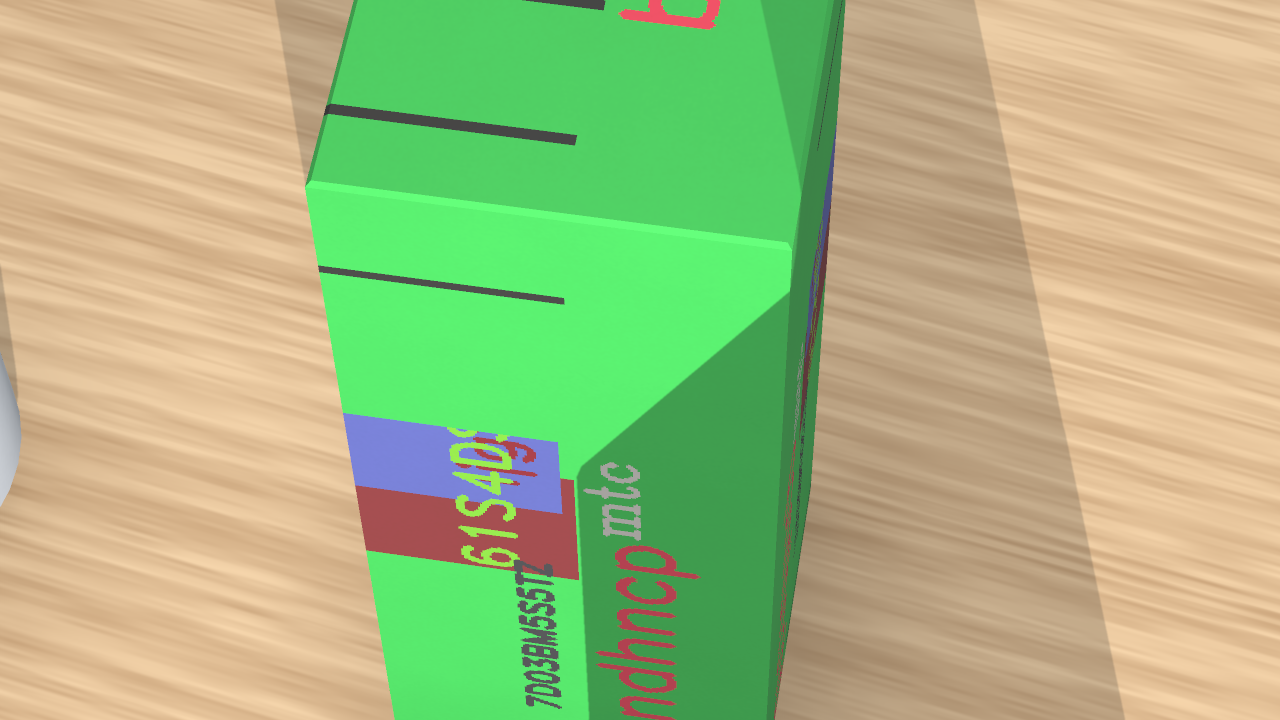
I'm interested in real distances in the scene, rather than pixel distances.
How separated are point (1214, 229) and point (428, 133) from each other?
27.0 cm

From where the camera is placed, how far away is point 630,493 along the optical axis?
1.762 feet

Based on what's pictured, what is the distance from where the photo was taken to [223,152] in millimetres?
715

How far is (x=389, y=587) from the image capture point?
0.580 metres

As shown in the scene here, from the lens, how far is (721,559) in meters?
0.551

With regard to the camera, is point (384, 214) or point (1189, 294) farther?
point (1189, 294)

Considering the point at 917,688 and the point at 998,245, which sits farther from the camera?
the point at 998,245

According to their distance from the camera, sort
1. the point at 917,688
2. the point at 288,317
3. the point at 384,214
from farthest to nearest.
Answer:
the point at 288,317
the point at 917,688
the point at 384,214

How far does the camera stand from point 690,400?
509 millimetres

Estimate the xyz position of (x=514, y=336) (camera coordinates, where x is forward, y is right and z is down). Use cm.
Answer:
(50.1, -1.9, -0.4)

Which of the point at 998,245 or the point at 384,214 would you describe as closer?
the point at 384,214

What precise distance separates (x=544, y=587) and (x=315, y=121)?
182 millimetres

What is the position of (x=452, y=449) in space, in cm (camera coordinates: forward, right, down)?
(53.4, -3.0, 1.4)

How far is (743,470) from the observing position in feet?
1.721

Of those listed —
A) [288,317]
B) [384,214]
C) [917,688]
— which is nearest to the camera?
[384,214]

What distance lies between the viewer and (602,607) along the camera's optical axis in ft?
1.881

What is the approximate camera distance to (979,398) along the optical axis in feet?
2.232

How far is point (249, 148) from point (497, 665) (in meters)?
0.164

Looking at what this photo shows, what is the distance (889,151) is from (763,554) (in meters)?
0.186

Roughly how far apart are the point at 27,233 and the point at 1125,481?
0.779 ft

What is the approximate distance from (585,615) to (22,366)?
0.167 metres

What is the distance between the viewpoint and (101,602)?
0.658 meters

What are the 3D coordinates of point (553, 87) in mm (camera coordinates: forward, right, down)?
(483, -13, -40)
